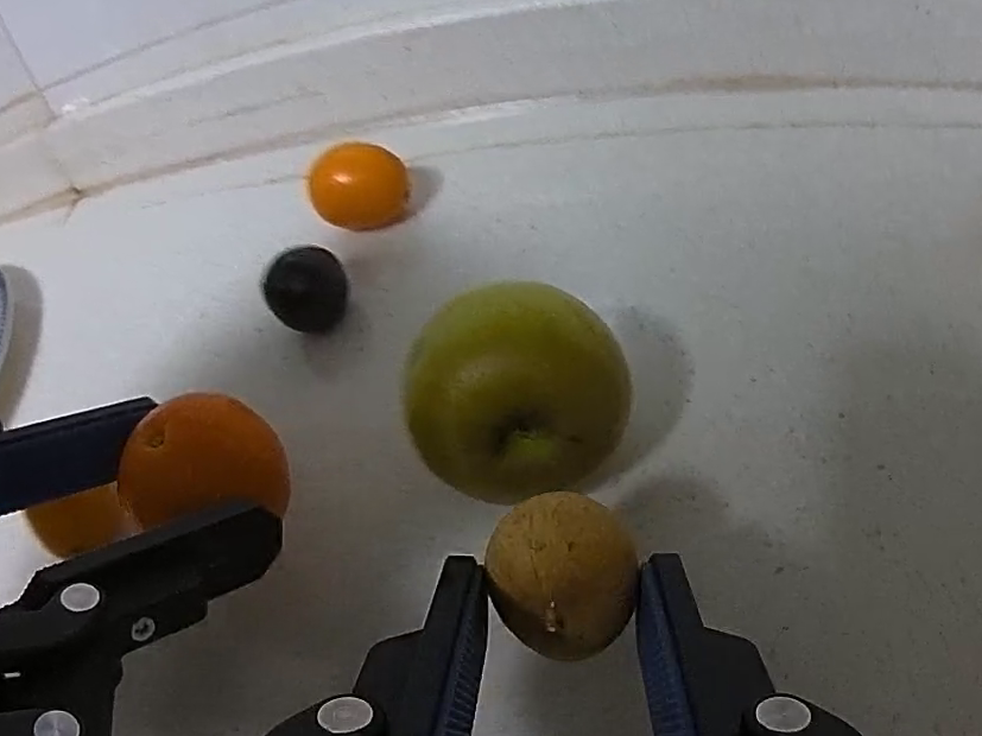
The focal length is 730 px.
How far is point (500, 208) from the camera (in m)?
0.242
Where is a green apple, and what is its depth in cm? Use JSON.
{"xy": [513, 374], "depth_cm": 13.9}
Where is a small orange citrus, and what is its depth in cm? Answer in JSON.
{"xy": [196, 450], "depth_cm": 13.4}
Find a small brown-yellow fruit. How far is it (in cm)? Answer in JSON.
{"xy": [559, 557], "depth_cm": 10.7}
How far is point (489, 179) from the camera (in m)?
0.254
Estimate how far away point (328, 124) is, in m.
0.291
